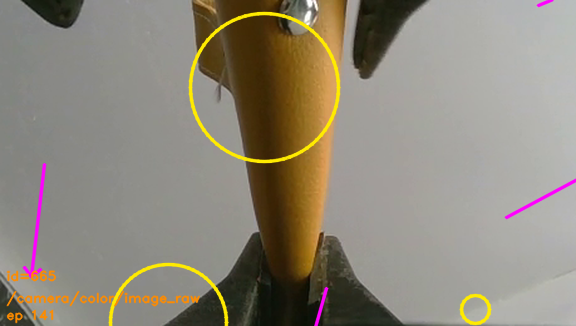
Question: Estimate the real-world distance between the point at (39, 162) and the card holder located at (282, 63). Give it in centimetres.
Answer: Roughly 65.7 centimetres.

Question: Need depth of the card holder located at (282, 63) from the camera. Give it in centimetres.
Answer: It's 8.0 centimetres away.

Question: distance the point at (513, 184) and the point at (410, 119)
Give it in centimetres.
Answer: Just about 19.9 centimetres.

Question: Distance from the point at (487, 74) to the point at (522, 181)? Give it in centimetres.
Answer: Estimated: 17.8 centimetres.

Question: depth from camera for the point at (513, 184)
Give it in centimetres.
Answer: 75.9 centimetres from the camera.

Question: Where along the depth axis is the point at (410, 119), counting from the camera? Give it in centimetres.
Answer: 69.3 centimetres, roughly.

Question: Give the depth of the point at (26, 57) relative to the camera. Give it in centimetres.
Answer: It's 61.8 centimetres away.

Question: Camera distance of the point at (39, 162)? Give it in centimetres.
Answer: 66.7 centimetres.

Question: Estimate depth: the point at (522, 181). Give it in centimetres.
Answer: Approximately 75.9 centimetres.

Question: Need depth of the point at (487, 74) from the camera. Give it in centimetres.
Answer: Somewhere near 68.5 centimetres.

